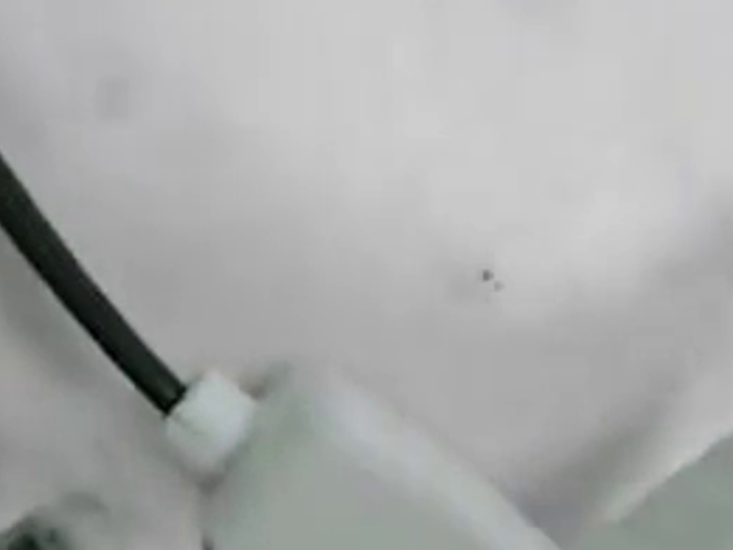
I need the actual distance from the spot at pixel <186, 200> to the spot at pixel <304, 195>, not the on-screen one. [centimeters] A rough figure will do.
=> The distance is about 1 cm.
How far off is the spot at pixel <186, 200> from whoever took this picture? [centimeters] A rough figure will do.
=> Maybe 11 cm.
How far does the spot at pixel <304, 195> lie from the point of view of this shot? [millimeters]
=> Estimated at 116 mm.
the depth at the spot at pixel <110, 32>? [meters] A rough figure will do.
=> Close to 0.11 m.
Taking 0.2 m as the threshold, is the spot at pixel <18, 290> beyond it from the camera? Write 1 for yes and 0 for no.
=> 0
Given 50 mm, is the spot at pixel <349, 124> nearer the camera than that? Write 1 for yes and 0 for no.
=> 0
